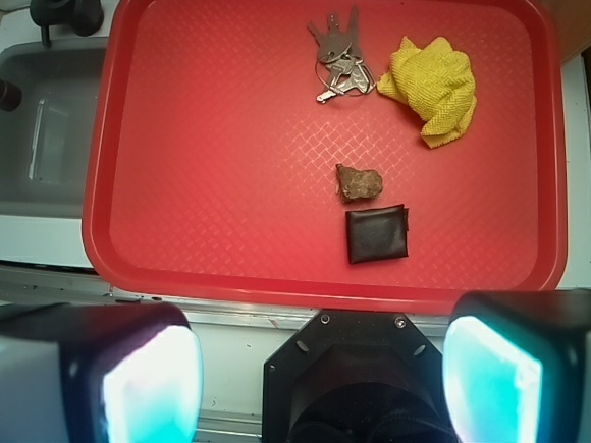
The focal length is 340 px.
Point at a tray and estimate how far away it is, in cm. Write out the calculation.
Pixel: (204, 260)
Opposite edges: (94, 126), (564, 150)
Apparent size = √((564 - 94)² + (150 - 126)²) = 471 px
Actual size ≈ 41.4 cm
Depth = focal length × actual size / apparent size = 340 × 41.4 / 471 = 29.9 cm
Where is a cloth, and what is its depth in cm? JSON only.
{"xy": [433, 88], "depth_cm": 27.6}
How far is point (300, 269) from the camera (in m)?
0.29
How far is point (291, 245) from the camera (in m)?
0.29
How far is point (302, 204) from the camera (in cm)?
29.5
